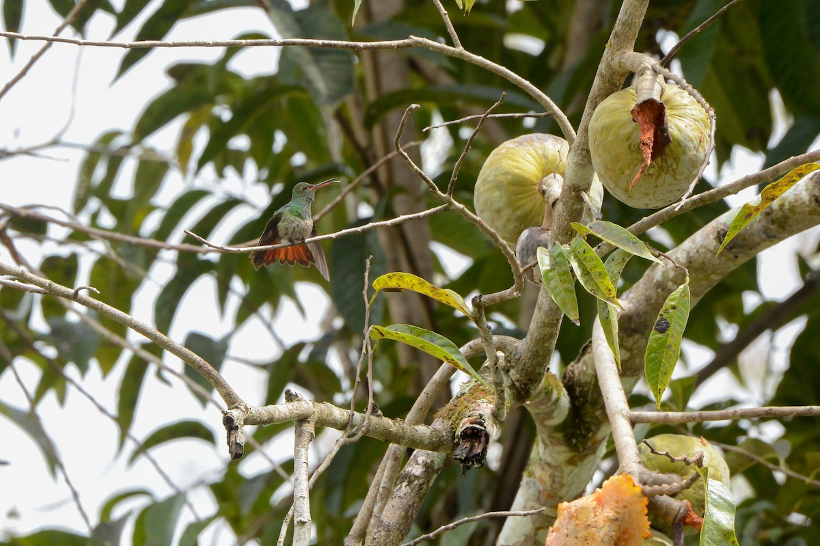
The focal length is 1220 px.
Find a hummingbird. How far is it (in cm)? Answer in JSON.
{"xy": [294, 232], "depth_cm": 120.6}
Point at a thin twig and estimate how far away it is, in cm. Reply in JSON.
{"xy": [322, 237], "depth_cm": 110.2}
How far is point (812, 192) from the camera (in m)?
1.22
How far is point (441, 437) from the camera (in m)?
1.17
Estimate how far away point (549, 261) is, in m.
1.04
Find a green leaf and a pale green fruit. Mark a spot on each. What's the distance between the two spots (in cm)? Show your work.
Green leaf: at (667, 341), depth ~ 106.6 cm
Pale green fruit: at (521, 184), depth ~ 121.3 cm
Gap in the image plane ~ 18.7 cm
Depth gap = 121.3 - 106.6 = 14.7 cm
Total distance = sqrt(gap in the image plane**2 + depth gap**2) = sqrt(18.7**2 + 14.7**2) = 23.8 cm
